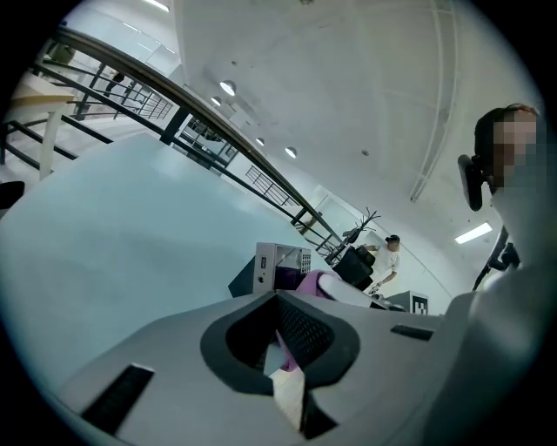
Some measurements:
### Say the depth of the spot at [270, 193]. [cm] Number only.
604.3

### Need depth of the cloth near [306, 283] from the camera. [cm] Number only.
16.6

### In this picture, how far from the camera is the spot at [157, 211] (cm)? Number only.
19.0

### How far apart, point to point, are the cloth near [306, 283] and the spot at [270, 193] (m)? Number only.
6.055

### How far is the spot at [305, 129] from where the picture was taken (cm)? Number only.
376.6

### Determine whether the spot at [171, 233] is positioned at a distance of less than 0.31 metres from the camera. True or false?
true

